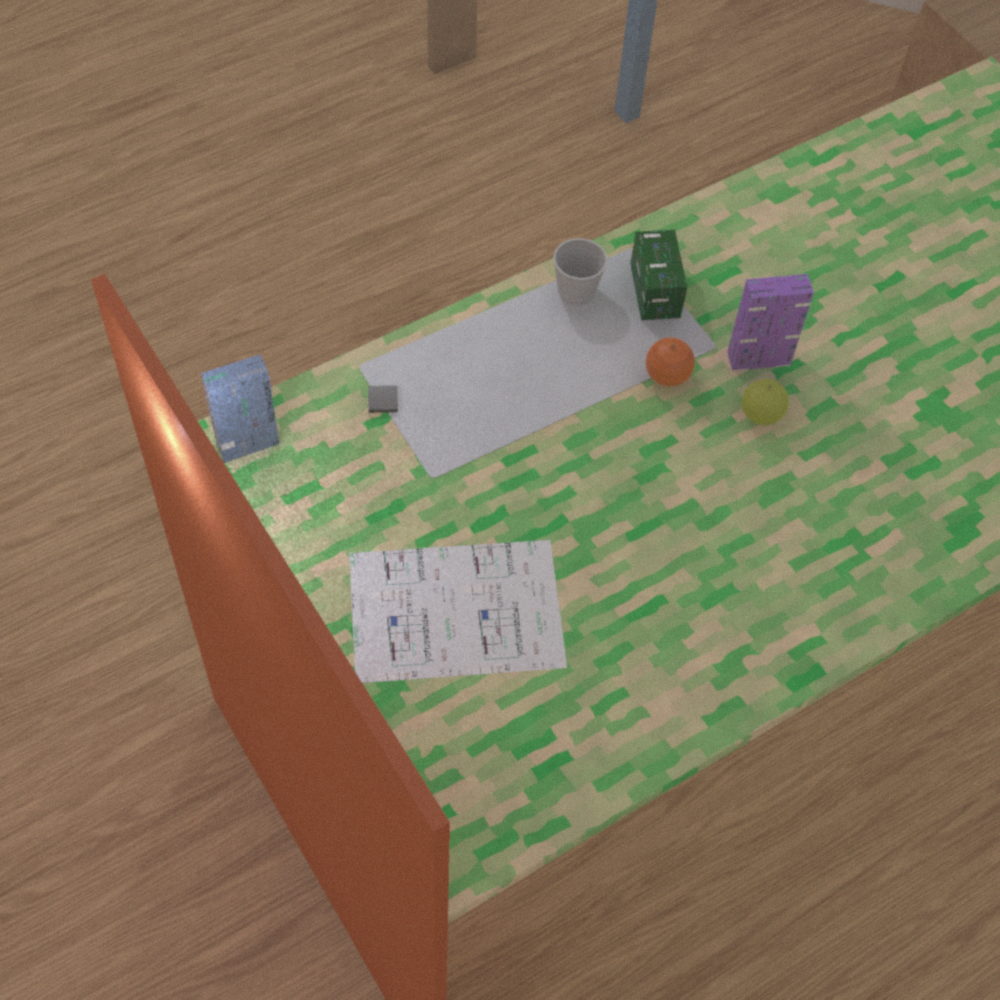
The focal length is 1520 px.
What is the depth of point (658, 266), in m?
2.439
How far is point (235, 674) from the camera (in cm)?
257.9
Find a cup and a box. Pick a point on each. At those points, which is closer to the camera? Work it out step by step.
Cup: pixel (579, 270), depth ≈ 250.8 cm
Box: pixel (241, 408), depth ≈ 221.5 cm
Compare the depths: 221.5 < 250.8
Closer to the camera: box
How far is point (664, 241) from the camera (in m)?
2.468
